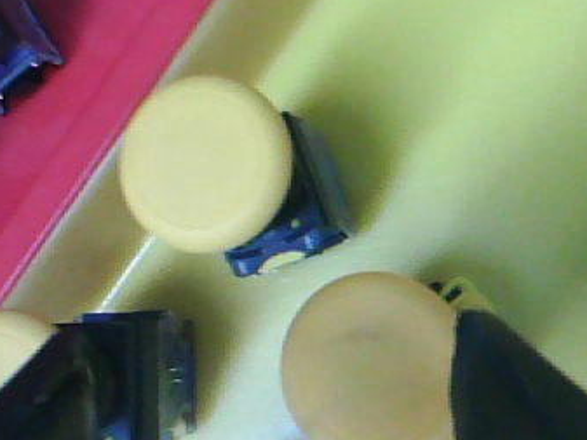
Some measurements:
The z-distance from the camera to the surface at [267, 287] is 25.3cm.
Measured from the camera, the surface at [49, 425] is 9.2cm away.
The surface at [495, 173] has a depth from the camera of 23.9cm.
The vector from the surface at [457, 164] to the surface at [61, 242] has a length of 11.5cm.
